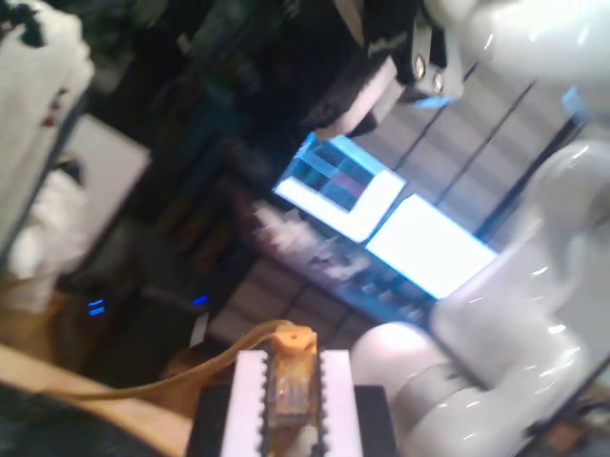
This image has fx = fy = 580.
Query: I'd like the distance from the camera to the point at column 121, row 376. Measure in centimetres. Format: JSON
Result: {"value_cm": 179.8}
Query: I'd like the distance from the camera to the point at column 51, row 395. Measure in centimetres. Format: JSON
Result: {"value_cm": 56.7}
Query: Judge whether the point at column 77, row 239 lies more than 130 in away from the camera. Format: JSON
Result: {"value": false}
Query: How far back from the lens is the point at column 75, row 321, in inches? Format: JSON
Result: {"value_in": 80.5}
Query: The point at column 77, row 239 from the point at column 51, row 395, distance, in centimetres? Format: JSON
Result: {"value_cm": 106.7}
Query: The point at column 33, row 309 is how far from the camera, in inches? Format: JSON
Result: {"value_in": 57.5}
